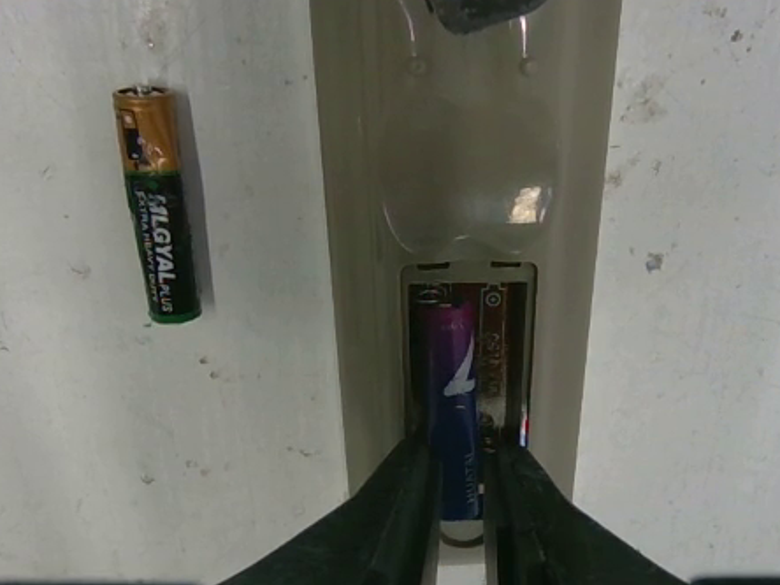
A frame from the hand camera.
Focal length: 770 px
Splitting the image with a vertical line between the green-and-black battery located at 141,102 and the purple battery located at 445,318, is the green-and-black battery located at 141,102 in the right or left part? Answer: left
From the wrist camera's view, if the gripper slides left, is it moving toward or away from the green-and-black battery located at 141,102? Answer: toward
